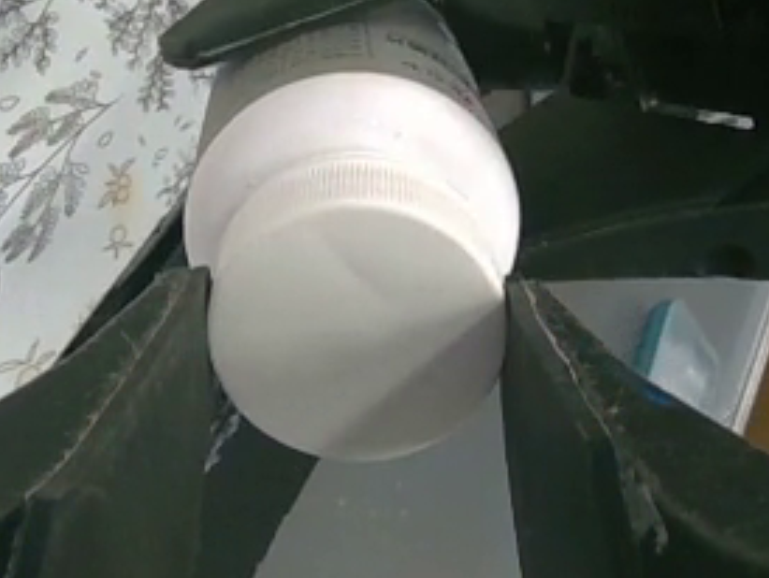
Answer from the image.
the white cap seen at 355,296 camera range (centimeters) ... 13.7
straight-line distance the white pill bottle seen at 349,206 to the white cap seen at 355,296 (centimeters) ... 1.2
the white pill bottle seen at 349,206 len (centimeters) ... 6.6
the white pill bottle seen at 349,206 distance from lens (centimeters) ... 13.4
